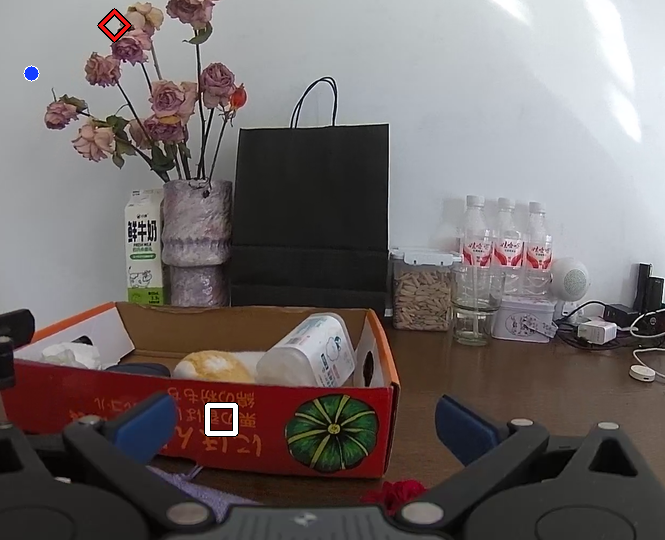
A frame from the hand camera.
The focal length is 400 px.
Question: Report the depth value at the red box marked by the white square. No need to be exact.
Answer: 24 cm.

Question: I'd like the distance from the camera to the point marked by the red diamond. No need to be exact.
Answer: 73 cm.

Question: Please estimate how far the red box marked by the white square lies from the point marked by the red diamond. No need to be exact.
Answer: 96 cm.

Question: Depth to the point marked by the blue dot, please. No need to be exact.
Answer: 76 cm.

